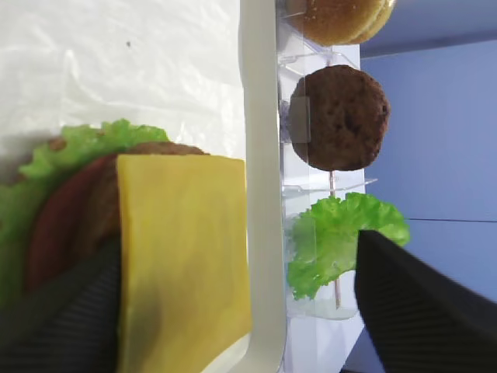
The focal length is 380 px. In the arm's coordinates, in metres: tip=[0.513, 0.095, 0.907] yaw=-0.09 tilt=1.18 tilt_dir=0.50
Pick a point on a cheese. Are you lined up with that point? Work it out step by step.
Cheese: at (182, 257)
Where the gripper would land, going straight down: (176, 255)
Offset right in the image ≈ 0.004 m
Offset up in the image ≈ -0.001 m
Image right, in the arm's axes = (cos(yaw), sin(yaw)) = (cos(-0.09), sin(-0.09)) = (0.996, -0.090)
Image up, in the arm's axes = (-sin(yaw), cos(yaw)) = (0.090, 0.996)
Move = offset right * image right + offset up * image up = 0.004 * (0.996, -0.090) + (-0.001) * (0.090, 0.996) = (0.004, -0.001) m
Target = tip + move = (0.513, 0.095) + (0.004, -0.001) = (0.517, 0.094) m
Distance to move = sqrt(0.004^2 + (-0.001)^2) = 0.004 m
Lined up (within 0.02 m)? 0.004 < 0.02, so yes
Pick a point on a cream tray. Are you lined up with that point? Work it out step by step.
Cream tray: at (260, 155)
Where the gripper would land, going straight down: (176, 255)
Offset right in the image ≈ 0.139 m
Offset up in the image ≈ 0.064 m
Image right, in the arm's axes = (cos(yaw), sin(yaw)) = (cos(-0.09), sin(-0.09)) = (0.996, -0.090)
Image up, in the arm's axes = (-sin(yaw), cos(yaw)) = (0.090, 0.996)
Move = offset right * image right + offset up * image up = 0.139 * (0.996, -0.090) + 0.064 * (0.090, 0.996) = (0.144, 0.051) m
Target = tip + move = (0.513, 0.095) + (0.144, 0.051) = (0.657, 0.146) m
Distance to move = sqrt(0.144^2 + 0.051^2) = 0.153 m
Lined up (within 0.02 m)? 0.153 >= 0.02, so no
